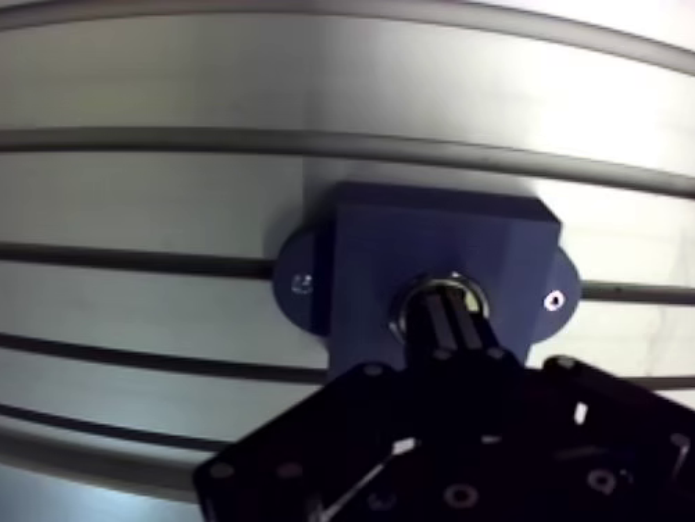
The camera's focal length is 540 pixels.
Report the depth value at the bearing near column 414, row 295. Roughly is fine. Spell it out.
Eighteen centimetres.
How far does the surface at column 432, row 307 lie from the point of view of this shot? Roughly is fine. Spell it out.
Seventeen centimetres.
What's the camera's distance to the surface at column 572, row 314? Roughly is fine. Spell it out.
Twenty centimetres.
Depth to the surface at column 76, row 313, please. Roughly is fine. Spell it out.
Twenty-one centimetres.
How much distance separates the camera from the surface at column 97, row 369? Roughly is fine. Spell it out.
Twenty-three centimetres.
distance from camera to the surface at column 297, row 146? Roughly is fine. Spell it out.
Nineteen centimetres.
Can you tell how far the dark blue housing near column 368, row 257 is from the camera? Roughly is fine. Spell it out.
Seventeen centimetres.
